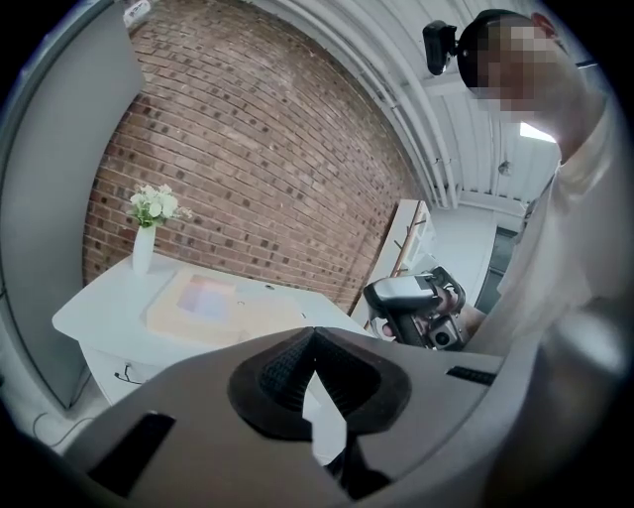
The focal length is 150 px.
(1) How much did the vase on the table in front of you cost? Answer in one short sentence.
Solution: I can't tell the vase's price from this photo.
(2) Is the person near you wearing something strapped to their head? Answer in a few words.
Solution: Yes, a black device.
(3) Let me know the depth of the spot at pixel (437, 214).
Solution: 2.139 metres
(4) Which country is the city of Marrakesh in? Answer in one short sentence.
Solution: Marrakesh is in Morocco.
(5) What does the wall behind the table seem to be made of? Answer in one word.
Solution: Brick
